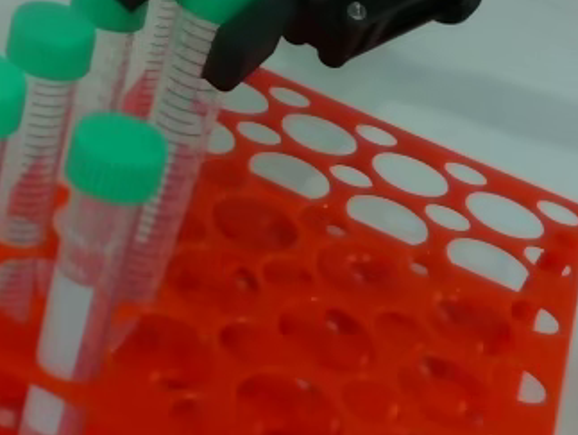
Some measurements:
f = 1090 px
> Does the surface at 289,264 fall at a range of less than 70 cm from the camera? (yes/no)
Yes
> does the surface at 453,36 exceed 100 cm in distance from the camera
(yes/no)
No
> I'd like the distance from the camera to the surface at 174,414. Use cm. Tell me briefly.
In this image, the depth of the surface at 174,414 is roughly 26.2 cm.
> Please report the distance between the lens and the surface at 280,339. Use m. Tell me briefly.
From the lens, the surface at 280,339 is about 0.296 m away.
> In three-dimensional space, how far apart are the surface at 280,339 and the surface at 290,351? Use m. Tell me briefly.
distance from the surface at 280,339 to the surface at 290,351 is roughly 0.005 m
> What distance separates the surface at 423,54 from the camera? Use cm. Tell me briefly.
Looking through the camera, the surface at 423,54 is about 63.5 cm away.
